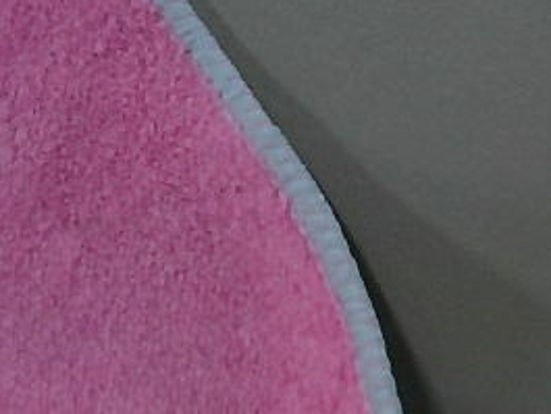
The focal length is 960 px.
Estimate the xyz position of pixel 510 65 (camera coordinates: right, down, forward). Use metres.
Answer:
(0.045, -0.027, 0.179)

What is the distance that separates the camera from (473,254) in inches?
7.38

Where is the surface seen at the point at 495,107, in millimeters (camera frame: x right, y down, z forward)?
(42, -19, 182)

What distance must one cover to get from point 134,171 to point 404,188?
0.186 feet

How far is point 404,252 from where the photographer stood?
7.57 inches

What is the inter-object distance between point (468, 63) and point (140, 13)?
6.9 cm

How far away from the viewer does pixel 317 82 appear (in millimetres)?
194

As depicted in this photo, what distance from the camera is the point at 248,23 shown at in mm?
197

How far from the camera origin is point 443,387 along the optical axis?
193 mm

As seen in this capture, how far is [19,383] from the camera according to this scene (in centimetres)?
21.7

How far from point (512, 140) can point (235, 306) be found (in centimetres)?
6.5

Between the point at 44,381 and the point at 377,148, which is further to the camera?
the point at 44,381

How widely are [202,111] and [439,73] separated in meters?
0.049

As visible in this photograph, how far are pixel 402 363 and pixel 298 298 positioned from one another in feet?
0.083

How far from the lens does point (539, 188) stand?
0.181m

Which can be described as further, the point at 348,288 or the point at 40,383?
the point at 40,383

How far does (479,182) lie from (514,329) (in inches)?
1.17

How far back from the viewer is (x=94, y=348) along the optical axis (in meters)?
0.209

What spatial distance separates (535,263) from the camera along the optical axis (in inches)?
7.21

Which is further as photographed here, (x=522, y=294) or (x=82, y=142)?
(x=82, y=142)

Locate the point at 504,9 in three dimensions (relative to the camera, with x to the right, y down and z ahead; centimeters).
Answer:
(4.4, -3.8, 17.8)
